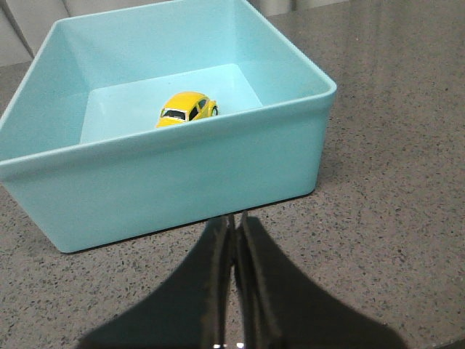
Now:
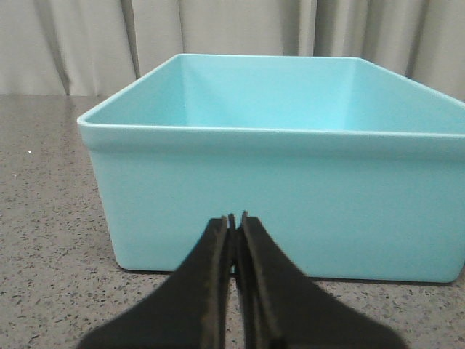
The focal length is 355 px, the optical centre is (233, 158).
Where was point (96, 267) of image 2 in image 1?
[42, 258]
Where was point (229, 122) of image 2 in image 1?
[130, 77]
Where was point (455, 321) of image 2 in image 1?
[311, 222]
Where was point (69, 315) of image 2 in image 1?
[32, 302]
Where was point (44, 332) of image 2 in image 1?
[18, 320]
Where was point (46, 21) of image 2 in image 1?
out of view
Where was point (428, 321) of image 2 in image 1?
[293, 226]
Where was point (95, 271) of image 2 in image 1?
[42, 261]
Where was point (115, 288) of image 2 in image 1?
[63, 270]
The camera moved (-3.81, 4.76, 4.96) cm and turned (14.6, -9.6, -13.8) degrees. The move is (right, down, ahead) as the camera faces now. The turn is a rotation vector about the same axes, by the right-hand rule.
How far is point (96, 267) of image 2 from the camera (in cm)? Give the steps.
In image 1: (42, 258)
Lens distortion: small
With the camera's turn undone = (42, 258) rotated by (-14.6, 9.6, 13.8) degrees = (71, 307)
Disparity in y = 307 − 267 = 40 px
Pixels from centre = 307 − 158 = 149 px
Depth = (focal length × move down − pixels from centre × move ahead) ÷ disparity = (355 × 4.76 − 149 × 4.96) ÷ 40 = (1689.8 − 739.04) ÷ 40 = 950.76 ÷ 40 = 23.8 cm
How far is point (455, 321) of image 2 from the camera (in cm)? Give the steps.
In image 1: (311, 222)
Lens distortion: small
With the camera's turn undone = (311, 222) rotated by (-14.6, 9.6, 13.8) degrees = (354, 356)
Disparity in x = 354 − 455 = -101 px
Pixels from centre = 354 − 233 = 121 px
Depth = (focal length × move right − pixels from centre × move ahead) ÷ disparity = (355 × (-3.81) − 121 × 4.96) ÷ (-101) = (-1352.55 − 600.16) ÷ (-101) = -1952.71 ÷ (-101) = 19.3 cm
